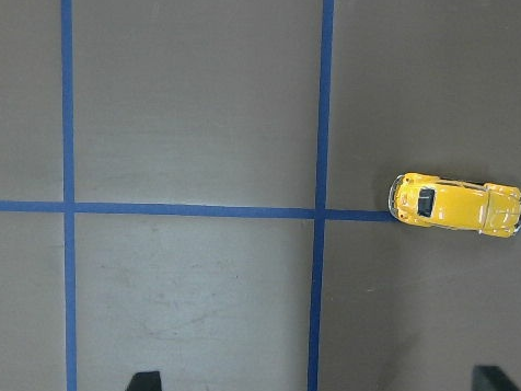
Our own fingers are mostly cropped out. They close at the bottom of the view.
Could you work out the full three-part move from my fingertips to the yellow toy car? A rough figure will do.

right by 18 cm, up by 2 cm and forward by 29 cm

